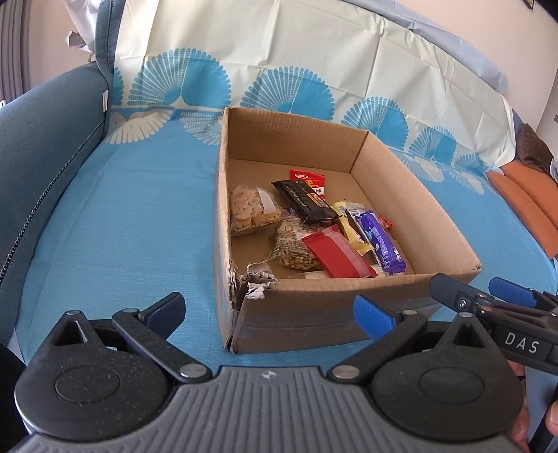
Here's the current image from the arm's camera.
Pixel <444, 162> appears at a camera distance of 861 mm.
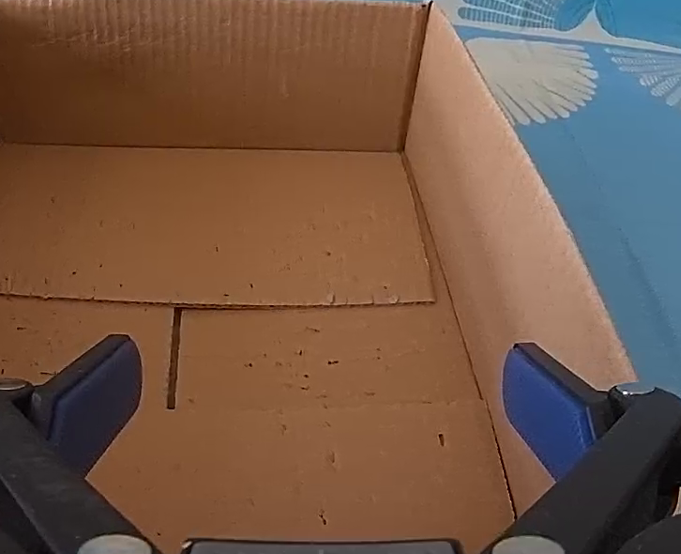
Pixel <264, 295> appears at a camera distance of 346 mm.
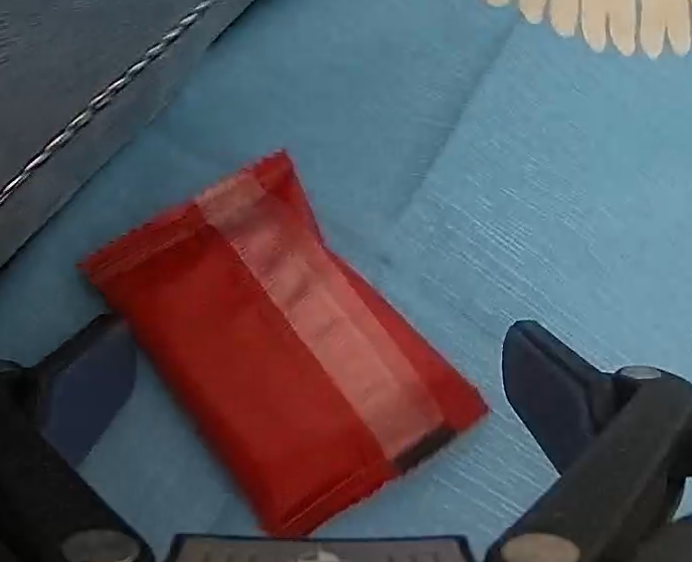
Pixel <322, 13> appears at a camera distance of 219 mm.
